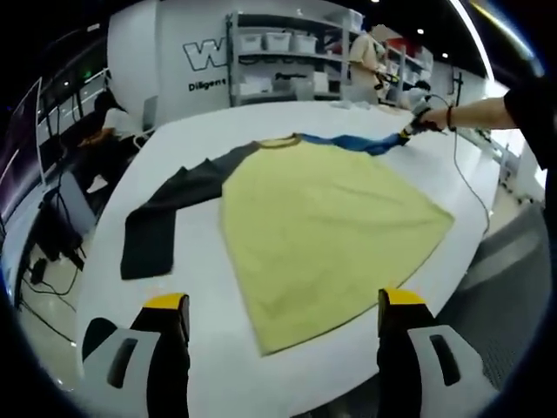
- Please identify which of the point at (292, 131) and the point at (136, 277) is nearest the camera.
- The point at (136, 277) sits closer.
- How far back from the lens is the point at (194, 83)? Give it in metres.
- I'd say 1.877 m.
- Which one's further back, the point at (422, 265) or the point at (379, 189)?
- Farther: the point at (379, 189)
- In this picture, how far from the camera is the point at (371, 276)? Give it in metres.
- It's 0.182 m away.
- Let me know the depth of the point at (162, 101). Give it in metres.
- Close to 1.764 m.
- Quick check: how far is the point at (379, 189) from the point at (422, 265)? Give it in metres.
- 0.164 m
